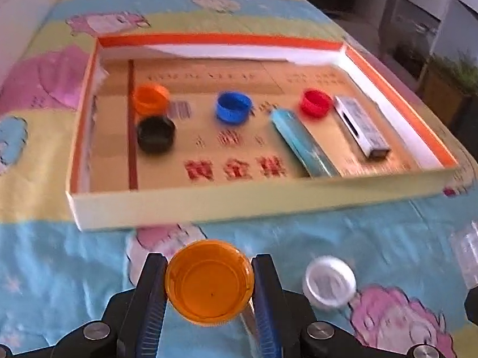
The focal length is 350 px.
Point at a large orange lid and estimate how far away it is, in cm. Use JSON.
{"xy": [207, 277], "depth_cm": 11.7}
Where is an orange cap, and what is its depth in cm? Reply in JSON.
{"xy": [150, 98], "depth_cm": 29.6}
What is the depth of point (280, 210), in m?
0.23
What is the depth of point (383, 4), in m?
2.06
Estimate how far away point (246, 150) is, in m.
0.27
